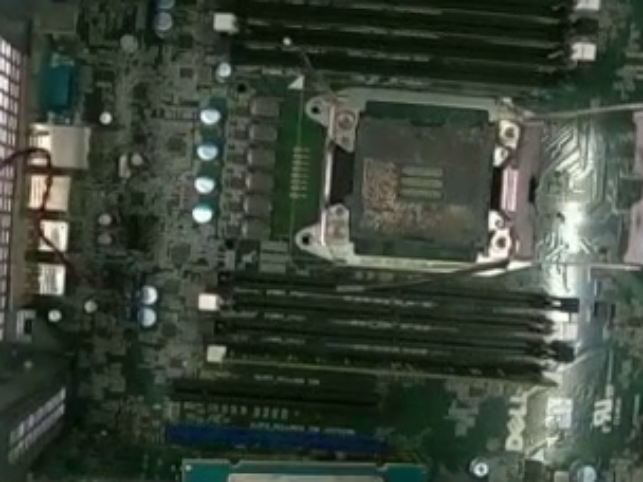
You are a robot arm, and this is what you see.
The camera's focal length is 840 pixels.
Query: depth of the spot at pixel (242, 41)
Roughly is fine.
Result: about 36cm
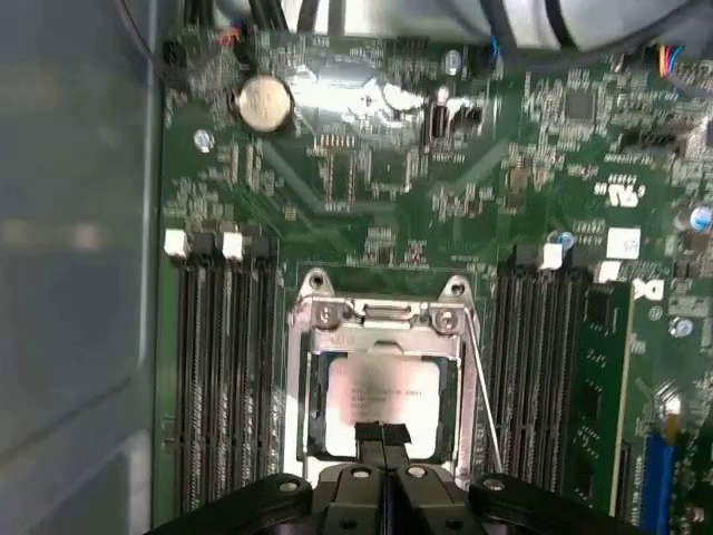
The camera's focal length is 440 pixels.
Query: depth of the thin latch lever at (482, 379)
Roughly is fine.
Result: about 18cm
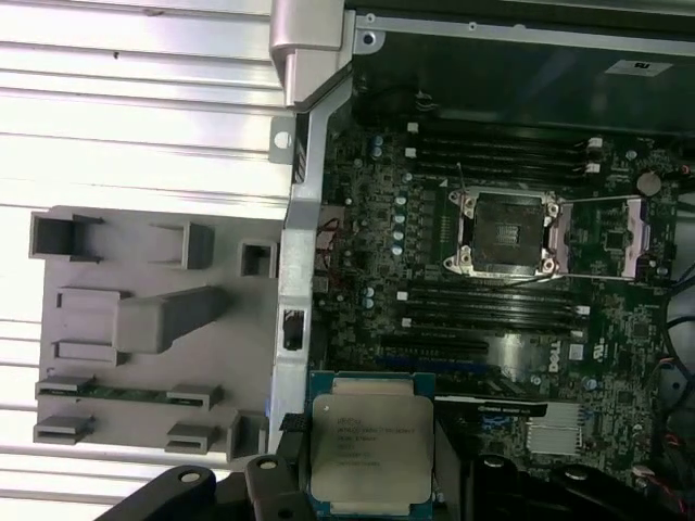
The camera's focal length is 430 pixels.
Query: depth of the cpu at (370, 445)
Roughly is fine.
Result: about 15cm
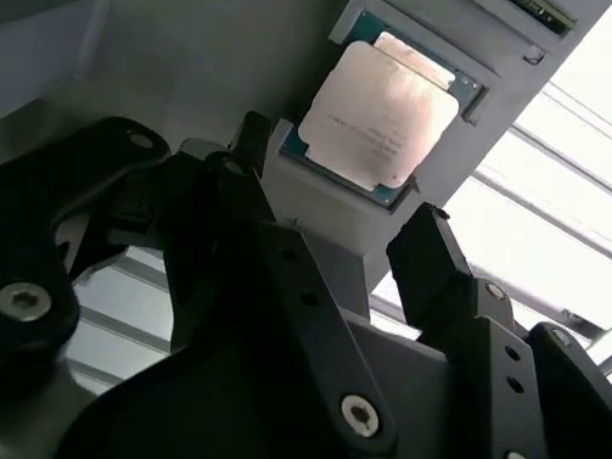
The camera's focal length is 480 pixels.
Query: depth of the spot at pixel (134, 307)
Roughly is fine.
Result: about 23cm
